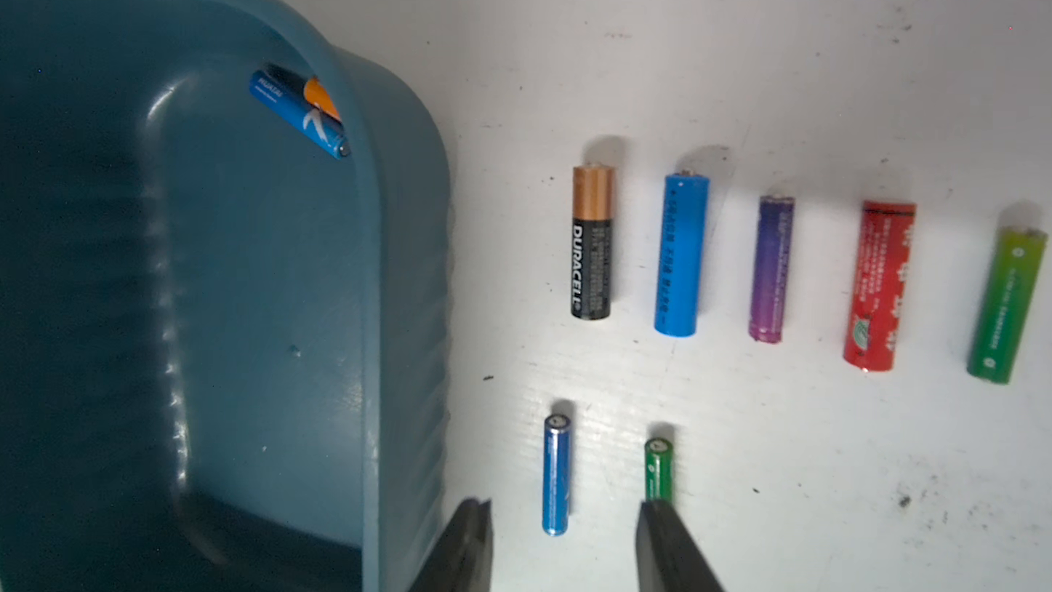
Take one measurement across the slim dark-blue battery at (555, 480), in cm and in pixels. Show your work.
True span ≈ 4.5 cm
Endpoints: (555, 535), (557, 413)
Span in pixels = √((557 - 555)² + (535 - 413)²) = 122 px
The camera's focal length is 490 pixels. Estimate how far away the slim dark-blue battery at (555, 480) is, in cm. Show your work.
Depth = focal length · true span / span in pixels = 490 · 4.5 / 122 = 18.1 cm
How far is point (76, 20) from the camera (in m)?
0.159
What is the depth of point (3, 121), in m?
0.167
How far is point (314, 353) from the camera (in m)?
0.205
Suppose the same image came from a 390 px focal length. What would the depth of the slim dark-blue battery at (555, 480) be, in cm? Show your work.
Depth = focal length · true span / span in pixels = 390 · 4.5 / 122 = 14.4 cm
